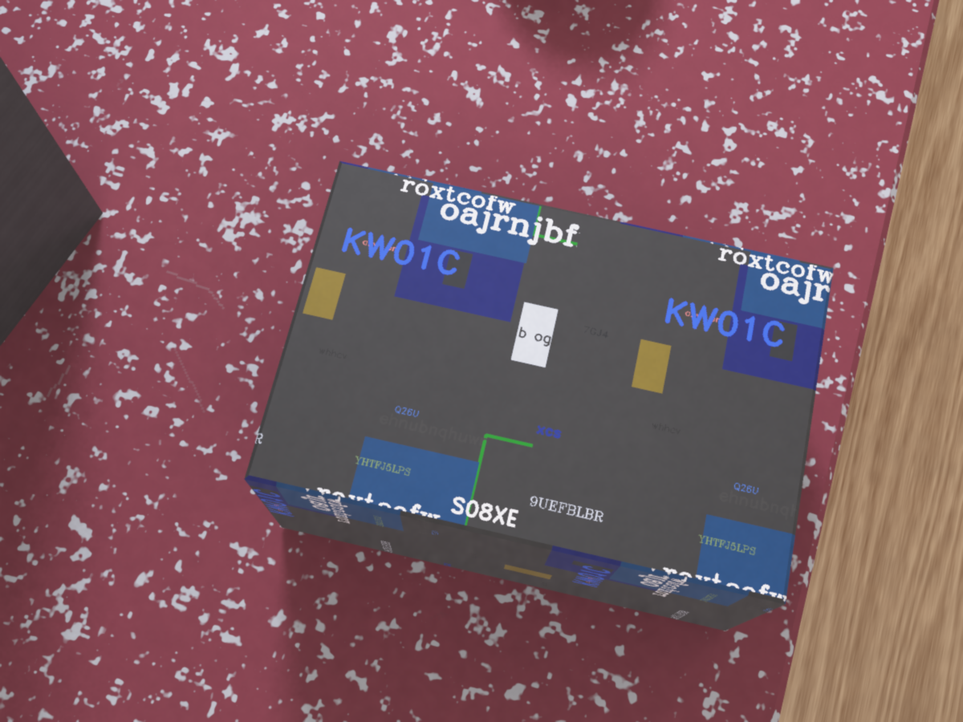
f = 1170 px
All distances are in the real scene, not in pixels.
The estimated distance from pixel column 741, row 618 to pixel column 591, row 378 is 6 centimetres.
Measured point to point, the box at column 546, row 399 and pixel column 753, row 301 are 5 centimetres apart.
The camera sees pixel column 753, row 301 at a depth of 23 centimetres.
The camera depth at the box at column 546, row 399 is 23 centimetres.
